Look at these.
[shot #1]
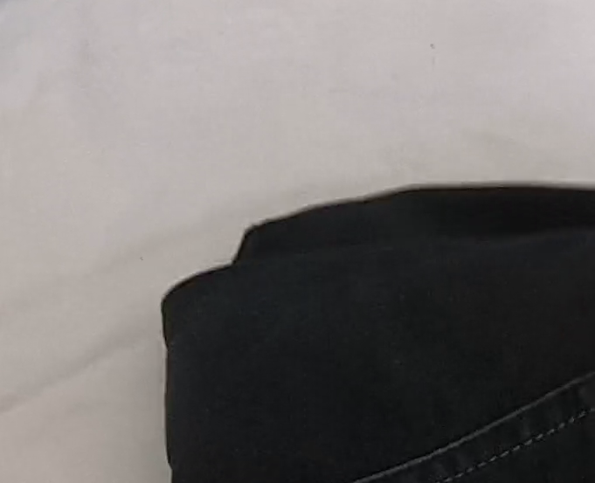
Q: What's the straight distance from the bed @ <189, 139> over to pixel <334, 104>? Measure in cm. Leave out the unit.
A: 8.3
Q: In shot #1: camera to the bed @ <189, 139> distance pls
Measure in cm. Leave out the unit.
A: 30.4
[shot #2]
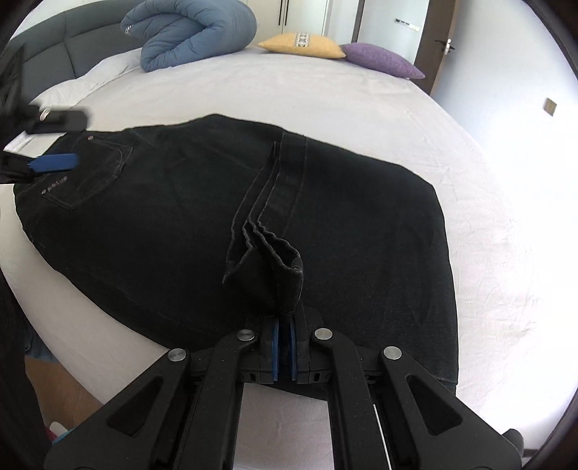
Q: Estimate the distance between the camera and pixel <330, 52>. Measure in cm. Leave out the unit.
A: 80.9
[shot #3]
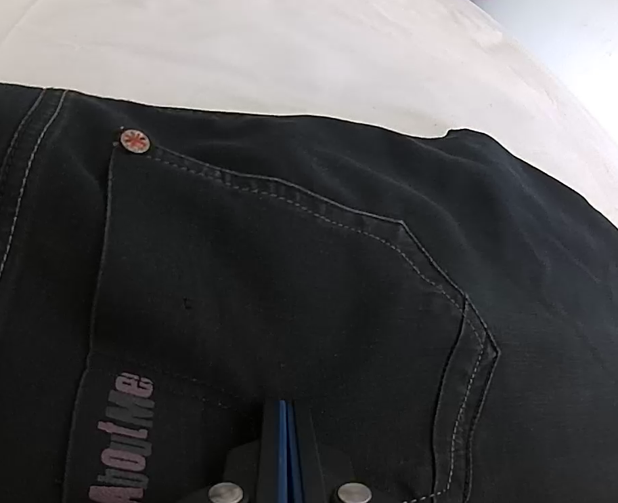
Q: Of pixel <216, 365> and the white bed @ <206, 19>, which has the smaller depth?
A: pixel <216, 365>
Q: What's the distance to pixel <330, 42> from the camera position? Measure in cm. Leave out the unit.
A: 31.7
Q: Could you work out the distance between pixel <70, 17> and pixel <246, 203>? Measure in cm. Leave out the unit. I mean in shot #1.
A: 44.0
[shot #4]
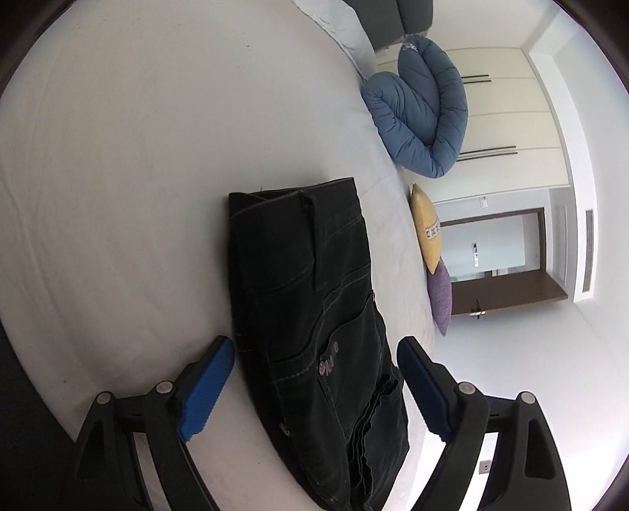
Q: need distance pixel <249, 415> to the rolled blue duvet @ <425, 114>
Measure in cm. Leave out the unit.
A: 104.1
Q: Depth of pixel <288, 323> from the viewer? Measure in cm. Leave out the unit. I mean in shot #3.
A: 11.7
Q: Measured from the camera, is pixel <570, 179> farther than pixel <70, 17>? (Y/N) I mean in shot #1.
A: N
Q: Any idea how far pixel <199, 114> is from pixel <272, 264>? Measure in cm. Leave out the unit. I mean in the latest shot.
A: 10.9
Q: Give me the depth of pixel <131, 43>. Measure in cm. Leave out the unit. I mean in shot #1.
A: 42.3
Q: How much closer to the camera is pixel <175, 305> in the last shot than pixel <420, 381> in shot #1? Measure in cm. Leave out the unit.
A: 4.4
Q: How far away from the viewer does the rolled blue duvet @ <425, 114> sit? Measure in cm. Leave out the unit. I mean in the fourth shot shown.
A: 73.4
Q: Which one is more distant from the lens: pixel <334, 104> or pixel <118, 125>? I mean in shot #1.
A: pixel <118, 125>
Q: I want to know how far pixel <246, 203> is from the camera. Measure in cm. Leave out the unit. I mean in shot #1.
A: 25.8
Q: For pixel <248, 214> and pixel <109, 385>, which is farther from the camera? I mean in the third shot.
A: pixel <248, 214>
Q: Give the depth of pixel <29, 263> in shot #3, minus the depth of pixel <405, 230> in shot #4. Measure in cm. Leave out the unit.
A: -70.3
